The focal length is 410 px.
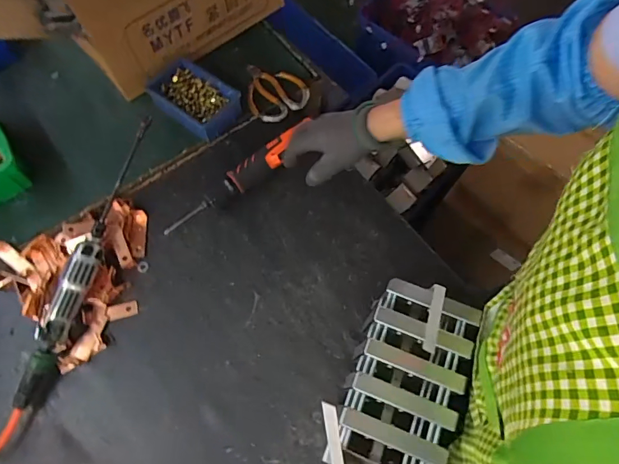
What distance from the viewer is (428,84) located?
1.475 ft

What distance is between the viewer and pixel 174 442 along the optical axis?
547 millimetres

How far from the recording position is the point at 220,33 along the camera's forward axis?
2.513 ft

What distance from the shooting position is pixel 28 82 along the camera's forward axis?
75.5cm

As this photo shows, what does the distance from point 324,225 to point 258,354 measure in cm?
22.4

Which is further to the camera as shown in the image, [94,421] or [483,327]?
[94,421]

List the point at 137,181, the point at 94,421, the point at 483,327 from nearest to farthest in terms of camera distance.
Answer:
the point at 483,327 → the point at 94,421 → the point at 137,181

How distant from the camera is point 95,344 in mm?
579

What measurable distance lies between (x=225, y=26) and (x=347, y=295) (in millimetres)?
537

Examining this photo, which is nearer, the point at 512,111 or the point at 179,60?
the point at 512,111

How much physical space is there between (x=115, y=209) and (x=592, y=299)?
0.65 m

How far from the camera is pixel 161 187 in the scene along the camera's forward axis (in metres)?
0.69

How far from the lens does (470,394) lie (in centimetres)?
47.0

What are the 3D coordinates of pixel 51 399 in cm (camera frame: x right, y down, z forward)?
(-35.8, 23.2, 57.1)

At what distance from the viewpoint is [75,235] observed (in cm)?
65.0

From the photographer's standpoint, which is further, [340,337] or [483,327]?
[340,337]

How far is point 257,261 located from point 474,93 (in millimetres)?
390

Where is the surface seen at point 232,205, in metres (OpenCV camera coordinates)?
(-0.126, -0.043, 0.671)

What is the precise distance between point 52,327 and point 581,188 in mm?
616

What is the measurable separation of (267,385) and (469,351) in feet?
0.91

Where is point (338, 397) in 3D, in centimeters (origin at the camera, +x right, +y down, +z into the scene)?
(4.0, 22.9, 57.1)

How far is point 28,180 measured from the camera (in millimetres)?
660

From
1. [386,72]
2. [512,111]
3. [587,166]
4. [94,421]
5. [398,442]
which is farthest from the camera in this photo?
[386,72]
